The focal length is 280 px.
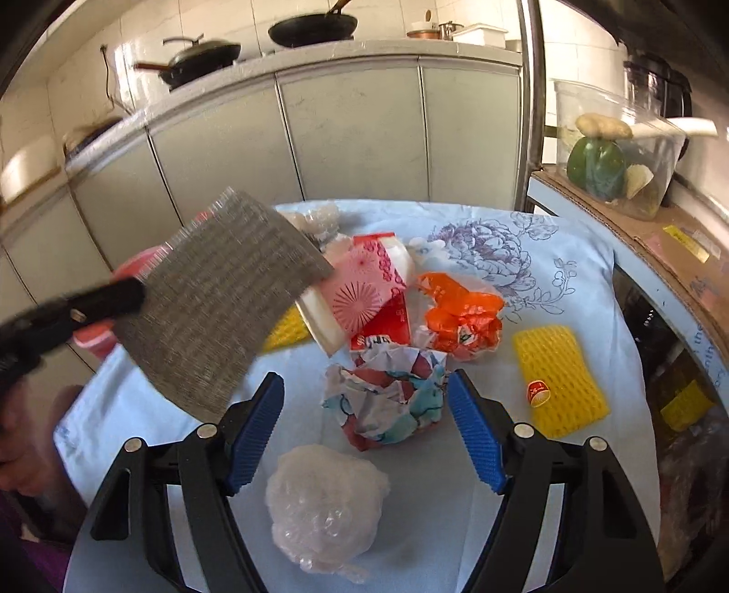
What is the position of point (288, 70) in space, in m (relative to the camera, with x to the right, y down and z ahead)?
(-0.198, -0.589, 0.518)

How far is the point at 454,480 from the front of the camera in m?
0.13

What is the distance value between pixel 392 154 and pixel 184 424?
2.669 feet

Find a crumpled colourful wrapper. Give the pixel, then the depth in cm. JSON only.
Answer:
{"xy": [387, 397], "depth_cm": 13.2}

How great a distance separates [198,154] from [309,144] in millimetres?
317

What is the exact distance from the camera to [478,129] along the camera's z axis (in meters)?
0.73

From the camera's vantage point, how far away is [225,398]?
0.415 ft

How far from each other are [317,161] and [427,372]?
738mm

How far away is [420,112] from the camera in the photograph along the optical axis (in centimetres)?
67.1

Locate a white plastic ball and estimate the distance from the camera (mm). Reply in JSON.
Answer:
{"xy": [326, 502], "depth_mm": 90}

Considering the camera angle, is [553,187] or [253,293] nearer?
[253,293]

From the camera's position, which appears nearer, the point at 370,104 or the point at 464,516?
the point at 464,516

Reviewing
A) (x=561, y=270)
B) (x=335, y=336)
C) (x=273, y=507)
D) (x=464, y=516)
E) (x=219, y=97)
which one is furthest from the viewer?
(x=219, y=97)

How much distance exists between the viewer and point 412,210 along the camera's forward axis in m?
0.32

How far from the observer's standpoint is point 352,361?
0.652 feet

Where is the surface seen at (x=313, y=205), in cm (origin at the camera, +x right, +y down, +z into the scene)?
(-7.3, -13.4, 37.4)

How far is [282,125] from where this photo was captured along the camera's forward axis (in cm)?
62.1

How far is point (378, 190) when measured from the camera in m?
0.82

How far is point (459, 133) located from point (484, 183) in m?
0.21

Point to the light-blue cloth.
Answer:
(600, 471)
